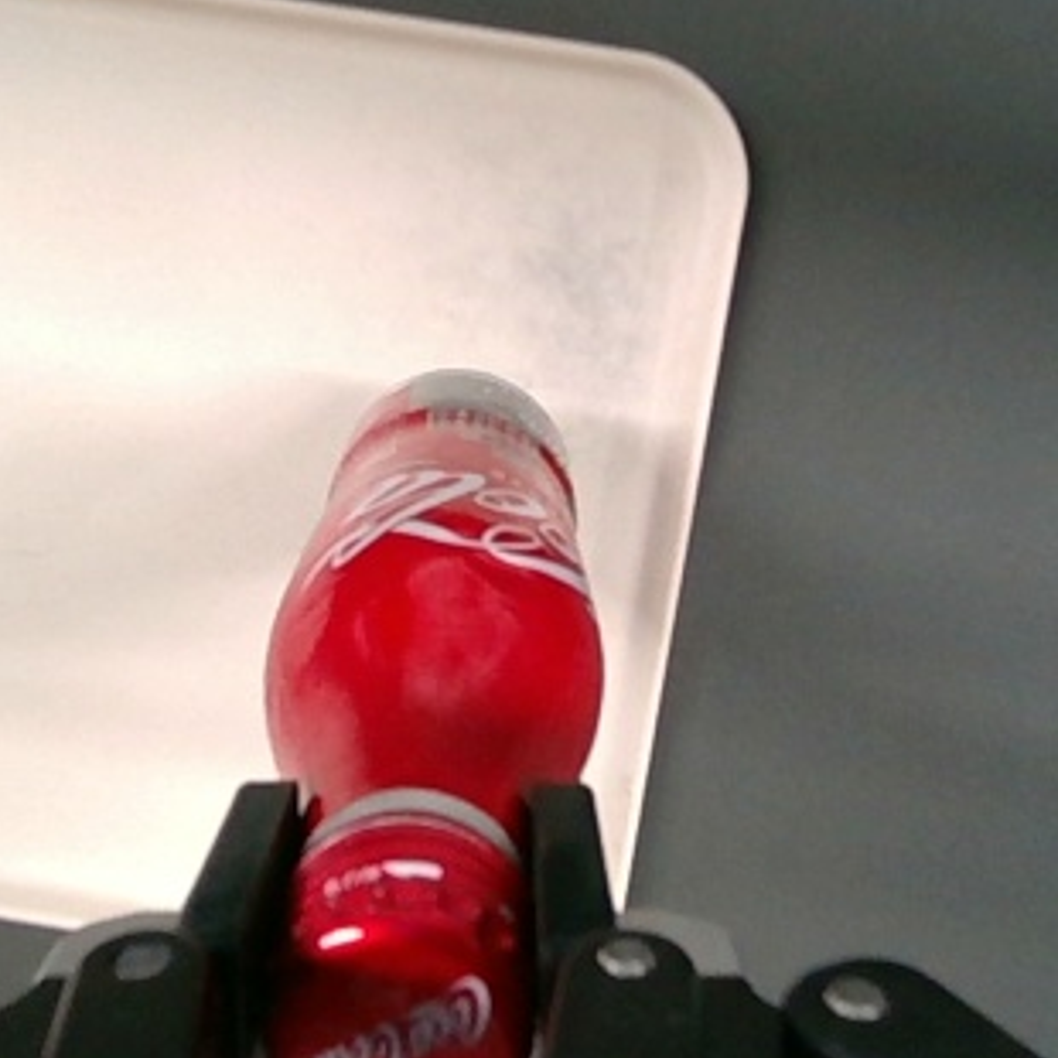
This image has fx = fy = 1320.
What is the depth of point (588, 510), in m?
0.37
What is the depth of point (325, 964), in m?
0.12
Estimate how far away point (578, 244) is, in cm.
36.3
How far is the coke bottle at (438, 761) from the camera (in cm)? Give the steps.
True size ≈ 3.9 cm
Edge pixels: (278, 761), (585, 761)
Size in the image = 585 - 278 = 307 px
Depth = focal length · true size / size in the image = 1320 · 3.9 / 307 = 16.8 cm
